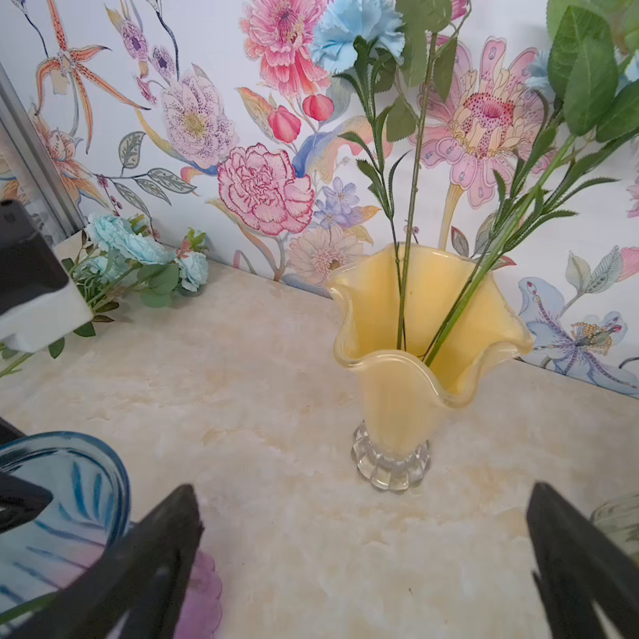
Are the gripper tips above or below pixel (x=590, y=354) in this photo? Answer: In the photo, the gripper tips are below pixel (x=590, y=354).
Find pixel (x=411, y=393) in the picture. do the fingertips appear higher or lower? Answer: In the picture, the fingertips appear lower than pixel (x=411, y=393).
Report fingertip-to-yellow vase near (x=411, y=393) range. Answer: The fingertips are 5.8 in from the yellow vase near (x=411, y=393).
